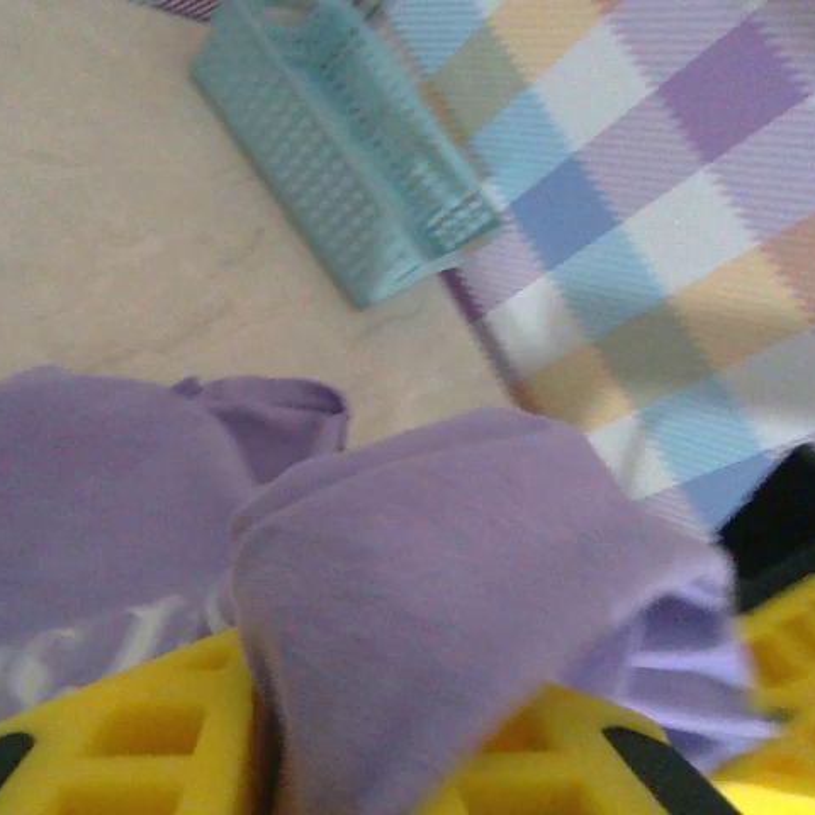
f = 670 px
What is the distance that the fingertips are from the inside-out t-shirt near [82, 510]? Round it.
About 9 in

